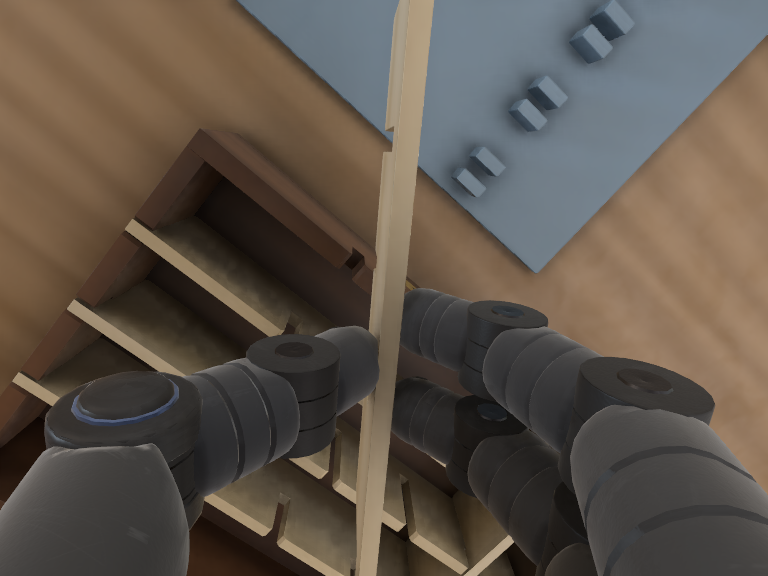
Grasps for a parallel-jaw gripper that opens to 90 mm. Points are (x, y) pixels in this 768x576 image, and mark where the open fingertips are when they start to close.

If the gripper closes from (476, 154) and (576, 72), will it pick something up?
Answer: No

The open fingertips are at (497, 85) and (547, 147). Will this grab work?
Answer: Yes

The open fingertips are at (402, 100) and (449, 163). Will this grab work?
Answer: No

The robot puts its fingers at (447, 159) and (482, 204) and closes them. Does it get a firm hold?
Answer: Yes

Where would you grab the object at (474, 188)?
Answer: [[439, 149], [491, 213]]

